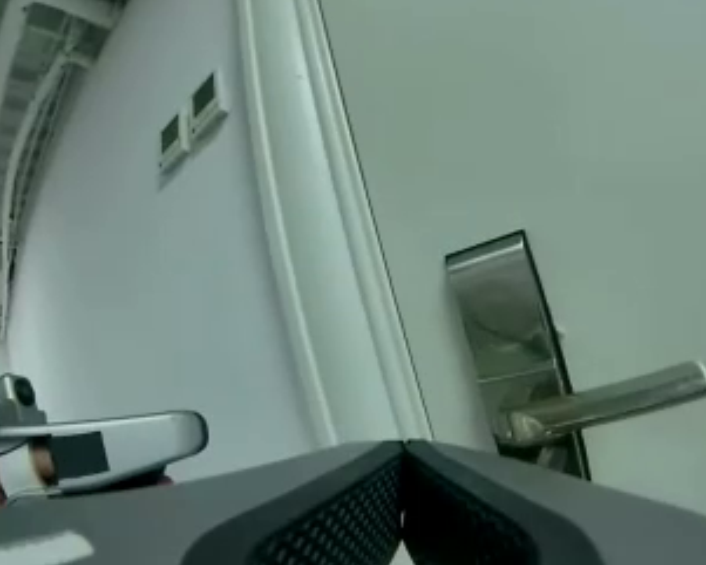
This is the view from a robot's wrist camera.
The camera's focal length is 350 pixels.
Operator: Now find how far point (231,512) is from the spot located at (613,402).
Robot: Close to 8.4 in.
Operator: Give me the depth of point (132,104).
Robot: About 27.6 in from the camera.
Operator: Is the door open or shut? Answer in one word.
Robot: Shut
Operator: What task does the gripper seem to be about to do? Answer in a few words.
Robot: Opening a door
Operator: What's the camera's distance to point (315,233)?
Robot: Depth: 13.8 in.
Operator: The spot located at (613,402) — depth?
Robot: Estimated at 6.9 in.
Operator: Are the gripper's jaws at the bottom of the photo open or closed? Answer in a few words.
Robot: Closed, with the tips touching
